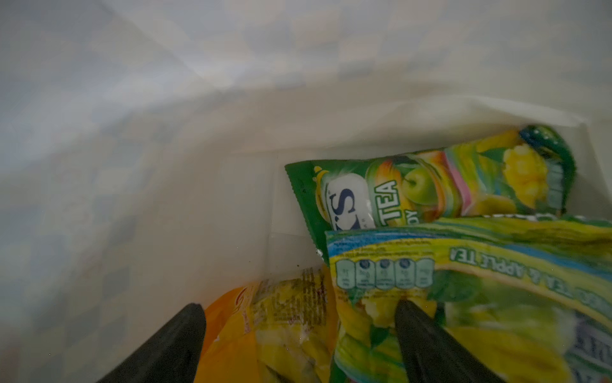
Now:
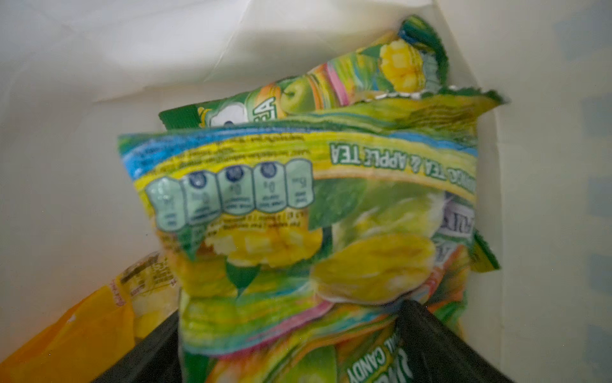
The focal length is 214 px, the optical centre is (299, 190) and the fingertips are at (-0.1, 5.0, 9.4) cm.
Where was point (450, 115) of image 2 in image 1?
[579, 239]
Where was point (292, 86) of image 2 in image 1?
[412, 174]
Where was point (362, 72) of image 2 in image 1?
[485, 175]
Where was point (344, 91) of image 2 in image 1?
[467, 191]
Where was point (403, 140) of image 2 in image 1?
[520, 253]
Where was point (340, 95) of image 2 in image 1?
[463, 194]
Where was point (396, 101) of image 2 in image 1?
[512, 220]
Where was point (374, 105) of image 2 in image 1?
[491, 220]
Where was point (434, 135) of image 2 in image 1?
[558, 254]
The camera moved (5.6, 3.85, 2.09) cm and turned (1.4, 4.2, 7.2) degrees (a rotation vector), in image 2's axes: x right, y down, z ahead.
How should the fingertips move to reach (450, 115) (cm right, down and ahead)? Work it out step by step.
In image 1: (579, 239)
Lens distortion: small, but non-square pixels can throw off triangulation
Depth ≈ 8.5 cm
Right of the camera ≈ 6.0 cm
Down from the camera ≈ -2.8 cm
Offset = (right, down, depth) − fingertips = (6.0, -2.8, 8.5) − (-0.1, 5.0, 9.4) = (6.1, -7.8, -0.9) cm
Would the fingertips close on that exact spot? no
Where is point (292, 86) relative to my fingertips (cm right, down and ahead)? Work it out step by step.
In image 1: (412, 174)
Lens distortion: small
Without the rotation = (412, 174) rotated by (-1.4, -4.2, -7.2) degrees = (390, 167)
Parallax in x = 390 − 292 = 98 px
Pixels from centre = 390 − 299 = 91 px
Depth = (focal length × move right − pixels from centre × move ahead) ÷ parallax = (214 × 5.6 − 91 × 2.09) ÷ 98 = (1198.4 − 190.19) ÷ 98 = 1008.21 ÷ 98 = 10.3 cm
Right of the camera ≈ -0.3 cm
Down from the camera ≈ -4.7 cm
Offset = (right, down, depth) − fingertips = (-0.3, -4.7, 10.3) − (-0.1, 5.0, 9.4) = (-0.2, -9.7, 0.9) cm
Would the fingertips close on that exact spot? no
